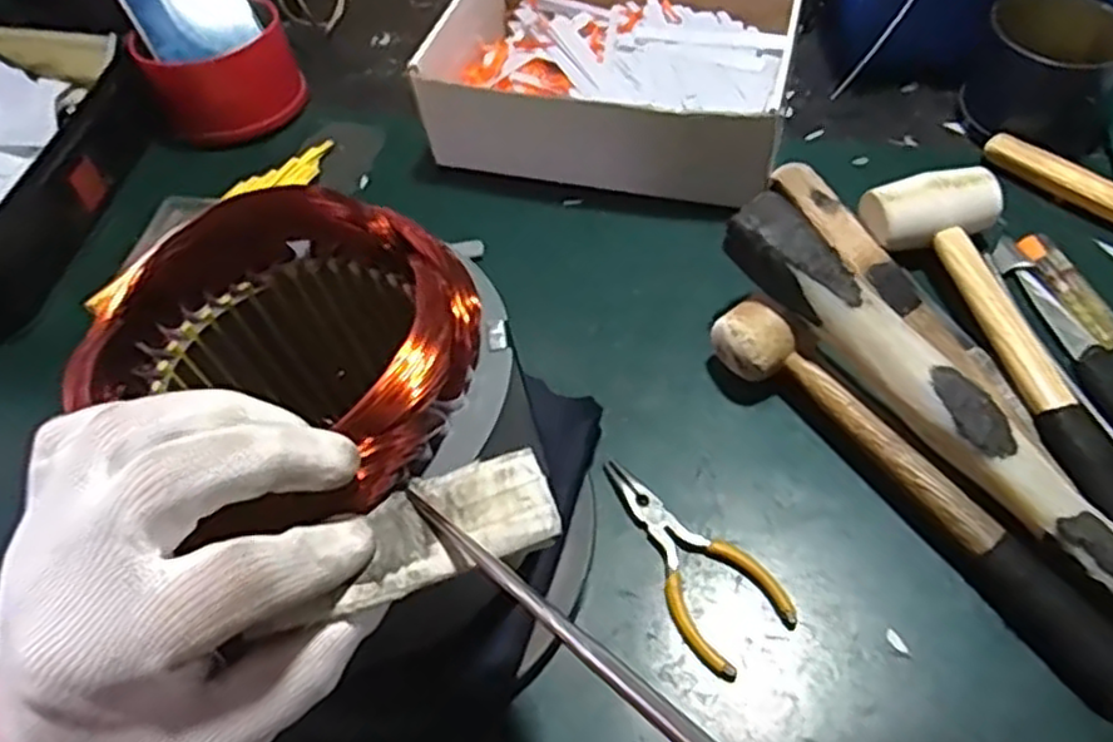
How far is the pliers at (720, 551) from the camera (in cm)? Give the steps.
Opposite edges: (606, 462), (734, 680)
Real size parallel to the image plane ≈ 12.6 cm
Size in pixels = √((734 - 606)² + (680 - 462)²) = 253 px
Focal length ≈ 820 px
Depth = focal length · real size / size in pixels = 820 · 12.6 / 253 = 40.8 cm
